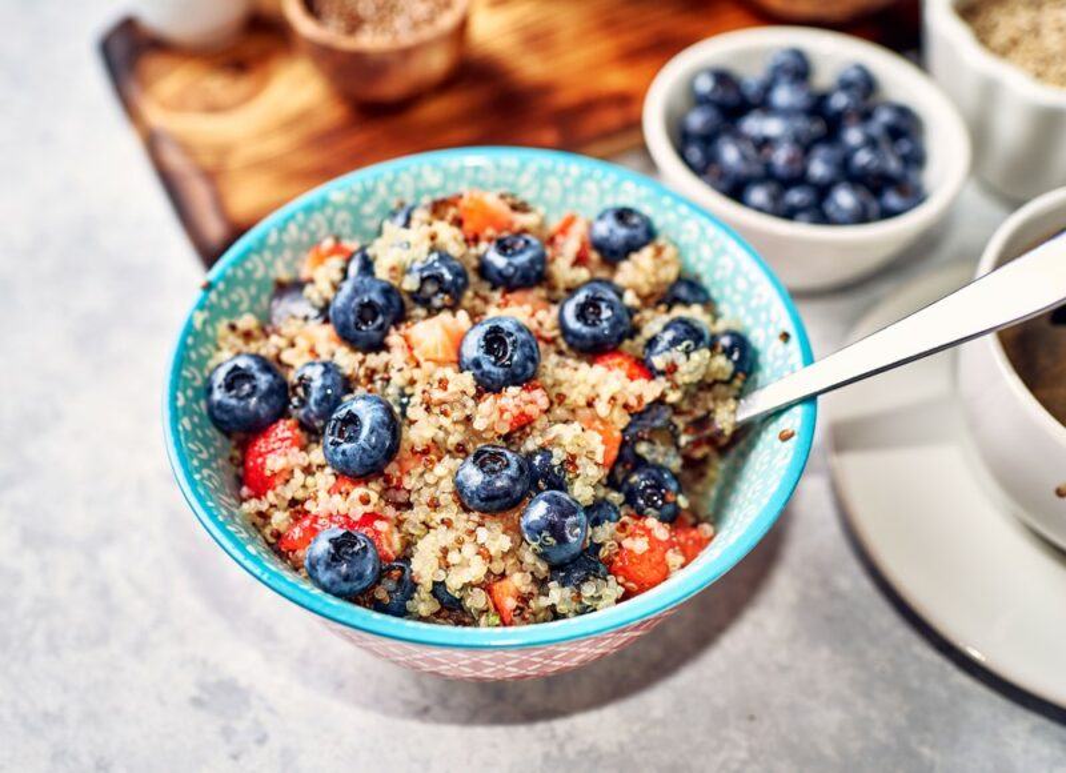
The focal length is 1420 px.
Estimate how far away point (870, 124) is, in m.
0.391
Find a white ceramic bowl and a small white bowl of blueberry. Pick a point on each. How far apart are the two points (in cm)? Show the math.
White ceramic bowl: at (782, 235), depth ≈ 35.5 cm
Small white bowl of blueberry: at (809, 147), depth ≈ 38.7 cm
Offset in the image plane ≈ 3.0 cm
Depth offset = 38.7 - 35.5 = 3.2 cm
Total distance = sqrt(offset in the image plane^2 + depth offset^2) = sqrt(3.0^2 + 3.2^2) = 4.4 cm
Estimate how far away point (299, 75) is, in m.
0.431
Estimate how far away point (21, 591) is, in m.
0.334
